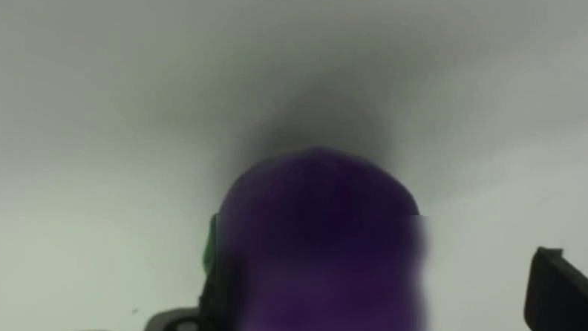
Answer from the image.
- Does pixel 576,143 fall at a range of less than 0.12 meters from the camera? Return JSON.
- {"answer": false}
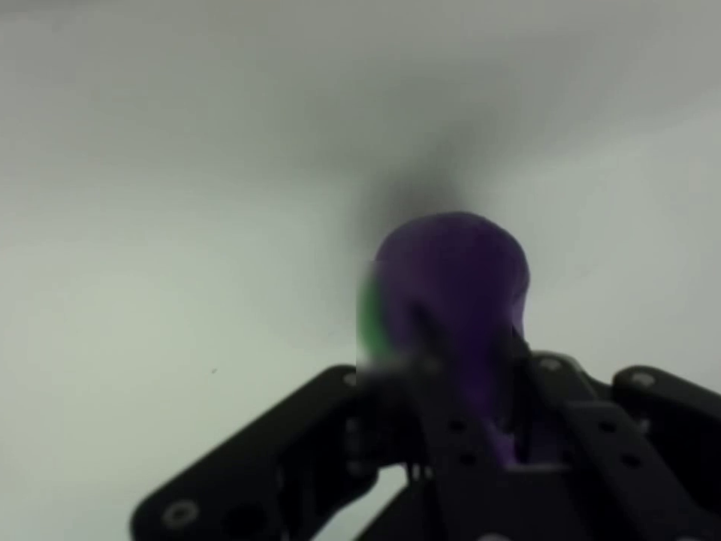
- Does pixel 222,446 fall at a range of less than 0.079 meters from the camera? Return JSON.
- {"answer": false}
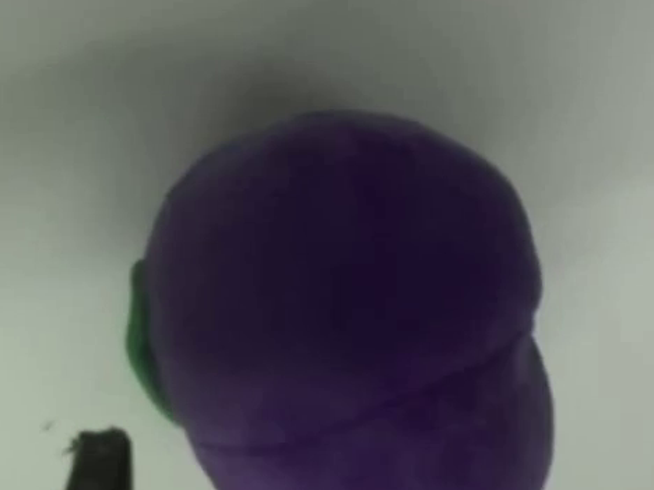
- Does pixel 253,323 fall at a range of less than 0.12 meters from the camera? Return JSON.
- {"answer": false}
